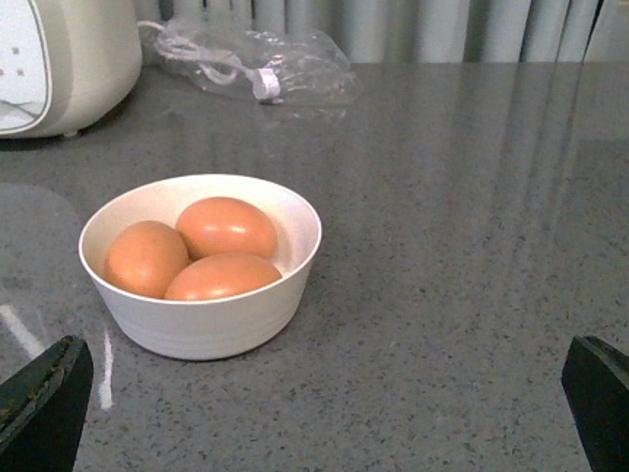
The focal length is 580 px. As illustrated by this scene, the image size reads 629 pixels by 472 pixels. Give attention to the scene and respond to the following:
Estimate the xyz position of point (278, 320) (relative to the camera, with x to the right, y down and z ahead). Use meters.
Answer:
(-0.017, 0.039, 0.271)

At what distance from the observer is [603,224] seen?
0.391m

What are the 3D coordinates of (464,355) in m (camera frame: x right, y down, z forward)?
(0.070, 0.056, 0.282)

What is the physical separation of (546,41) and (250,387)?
64.2 cm

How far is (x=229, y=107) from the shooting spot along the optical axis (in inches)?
22.61

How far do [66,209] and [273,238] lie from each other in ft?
0.562

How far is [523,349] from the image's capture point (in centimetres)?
28.6

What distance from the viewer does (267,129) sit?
52.5 cm

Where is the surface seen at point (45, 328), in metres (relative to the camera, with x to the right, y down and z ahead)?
(-0.137, 0.047, 0.287)

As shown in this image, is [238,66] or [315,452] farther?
[238,66]

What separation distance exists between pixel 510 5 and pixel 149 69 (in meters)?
0.441

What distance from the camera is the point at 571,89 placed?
24.80 inches

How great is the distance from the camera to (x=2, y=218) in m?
0.380

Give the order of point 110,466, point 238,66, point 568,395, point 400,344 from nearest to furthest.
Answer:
1. point 568,395
2. point 110,466
3. point 400,344
4. point 238,66

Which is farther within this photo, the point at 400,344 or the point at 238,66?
the point at 238,66

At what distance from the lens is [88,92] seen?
1.525ft

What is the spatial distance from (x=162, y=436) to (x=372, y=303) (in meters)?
0.130

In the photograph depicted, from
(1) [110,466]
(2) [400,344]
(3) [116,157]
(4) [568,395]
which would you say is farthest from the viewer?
(3) [116,157]

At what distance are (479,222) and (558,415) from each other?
0.528 ft

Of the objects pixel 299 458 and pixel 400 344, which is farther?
pixel 400 344

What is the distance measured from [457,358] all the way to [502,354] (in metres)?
0.022

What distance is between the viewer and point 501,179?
0.446m

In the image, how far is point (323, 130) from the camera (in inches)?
20.62
